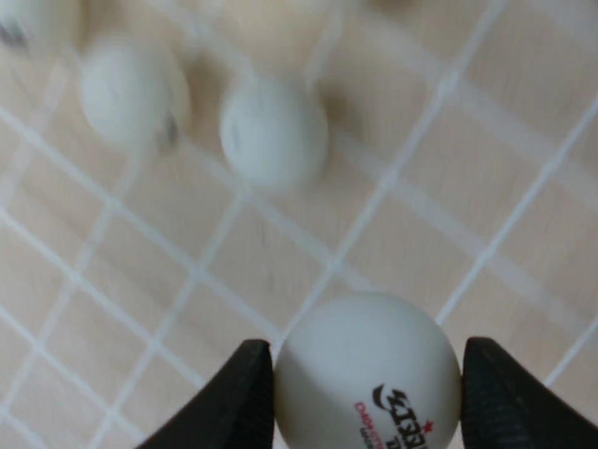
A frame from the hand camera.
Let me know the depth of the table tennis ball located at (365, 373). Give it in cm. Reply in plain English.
The camera sees the table tennis ball located at (365, 373) at a depth of 10.1 cm.
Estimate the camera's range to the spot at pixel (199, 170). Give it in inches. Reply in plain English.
Relative to the camera, the spot at pixel (199, 170) sits at a depth of 9.7 in.
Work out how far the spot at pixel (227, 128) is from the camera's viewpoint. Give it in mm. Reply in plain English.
The z-distance from the camera to the spot at pixel (227, 128) is 201 mm.
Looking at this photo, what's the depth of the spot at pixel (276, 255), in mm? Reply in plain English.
The spot at pixel (276, 255) appears at a camera distance of 240 mm.
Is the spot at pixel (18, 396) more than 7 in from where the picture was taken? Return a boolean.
true
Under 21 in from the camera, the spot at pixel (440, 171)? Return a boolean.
true
